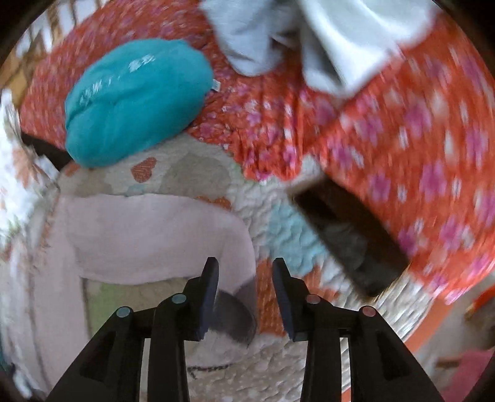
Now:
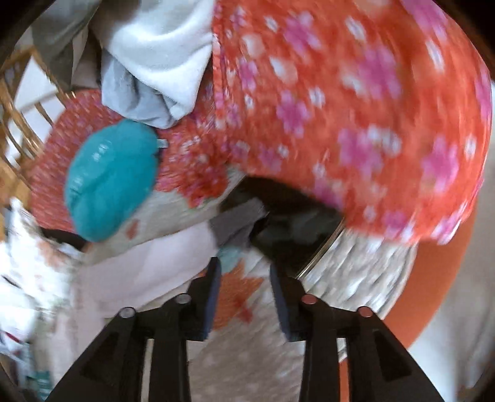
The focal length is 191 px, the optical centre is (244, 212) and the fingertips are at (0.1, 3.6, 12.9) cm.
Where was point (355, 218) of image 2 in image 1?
[416, 267]
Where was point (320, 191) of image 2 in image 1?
[404, 238]
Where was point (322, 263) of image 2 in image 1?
[387, 293]
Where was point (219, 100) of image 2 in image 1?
[366, 105]
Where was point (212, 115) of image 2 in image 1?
[329, 103]
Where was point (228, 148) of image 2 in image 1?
[335, 146]
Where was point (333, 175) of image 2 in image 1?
[425, 235]
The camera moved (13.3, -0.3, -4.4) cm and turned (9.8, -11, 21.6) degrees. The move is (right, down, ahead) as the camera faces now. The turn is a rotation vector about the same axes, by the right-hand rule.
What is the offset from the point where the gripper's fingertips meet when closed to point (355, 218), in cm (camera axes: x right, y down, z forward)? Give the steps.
Same point in image 1: (416, 267)
Lens distortion: too large to triangulate
Depth by eye ≈ 13.8 cm
Right of the camera ≈ 9.1 cm
Down from the camera ≈ 0.5 cm
Offset = (right, down, depth) - fingertips = (9.1, 0.5, 13.8) - (0.1, 3.6, 12.9) = (9.0, -3.1, 0.9) cm
Is that point where the fingertips would close? no
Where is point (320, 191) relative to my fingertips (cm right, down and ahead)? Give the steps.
Same point in image 1: (404, 238)
Lens distortion: too large to triangulate
Depth by eye ≈ 15.8 cm
Right of the camera ≈ 6.8 cm
Down from the camera ≈ -1.9 cm
Offset = (right, down, depth) - fingertips = (6.8, -1.9, 15.8) - (0.1, 3.6, 12.9) = (6.7, -5.5, 2.9) cm
Is that point where the fingertips would close? no
